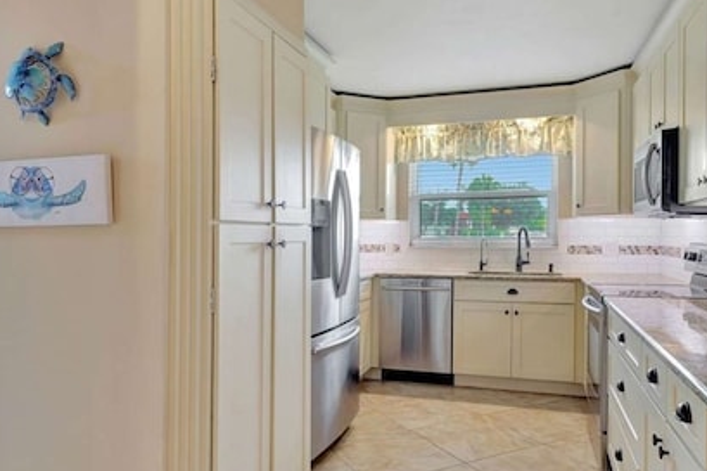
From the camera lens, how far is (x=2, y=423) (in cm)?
178

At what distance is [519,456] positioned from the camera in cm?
292

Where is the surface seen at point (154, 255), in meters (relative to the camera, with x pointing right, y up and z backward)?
(-0.60, -0.06, -1.59)

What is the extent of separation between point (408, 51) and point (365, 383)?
264 centimetres

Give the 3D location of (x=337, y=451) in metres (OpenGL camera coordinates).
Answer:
(-0.09, -1.23, -3.01)

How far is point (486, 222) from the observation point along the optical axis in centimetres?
473

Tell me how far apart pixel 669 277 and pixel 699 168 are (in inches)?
71.6

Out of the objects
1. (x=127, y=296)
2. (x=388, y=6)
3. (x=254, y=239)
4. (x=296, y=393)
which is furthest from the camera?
(x=388, y=6)

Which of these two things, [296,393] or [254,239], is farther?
[296,393]

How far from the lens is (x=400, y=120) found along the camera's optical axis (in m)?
4.61

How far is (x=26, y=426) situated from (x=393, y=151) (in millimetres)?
3682

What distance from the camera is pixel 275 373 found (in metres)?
2.10

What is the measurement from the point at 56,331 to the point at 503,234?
377 cm

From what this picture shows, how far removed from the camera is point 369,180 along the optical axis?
15.1 ft

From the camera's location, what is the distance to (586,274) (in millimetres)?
4194

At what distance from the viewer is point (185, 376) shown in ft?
5.30

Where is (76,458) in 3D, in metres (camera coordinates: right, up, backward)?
(-0.88, -0.71, -1.68)

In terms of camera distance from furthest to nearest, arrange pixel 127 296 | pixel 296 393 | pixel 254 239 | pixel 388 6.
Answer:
pixel 388 6 → pixel 296 393 → pixel 254 239 → pixel 127 296

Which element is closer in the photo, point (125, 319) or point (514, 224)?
point (125, 319)

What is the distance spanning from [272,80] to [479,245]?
10.2 ft

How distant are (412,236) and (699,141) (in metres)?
2.94

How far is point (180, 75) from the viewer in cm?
160
